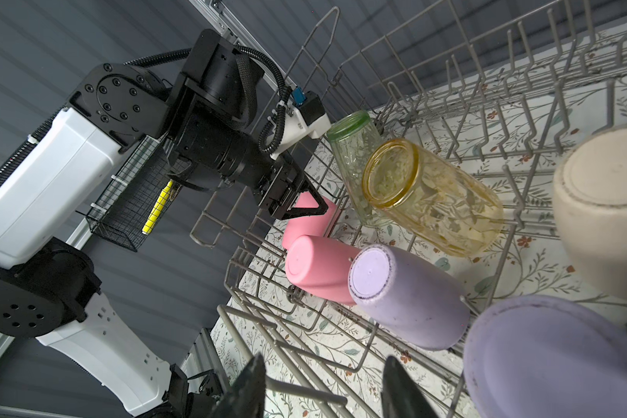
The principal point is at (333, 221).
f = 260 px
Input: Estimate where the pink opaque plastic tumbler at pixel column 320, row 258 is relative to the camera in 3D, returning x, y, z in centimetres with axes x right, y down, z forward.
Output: (-0.4, 4.2, 31.1)
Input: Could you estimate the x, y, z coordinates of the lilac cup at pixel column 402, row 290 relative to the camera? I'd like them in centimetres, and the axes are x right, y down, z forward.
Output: (6.1, 5.0, 20.1)
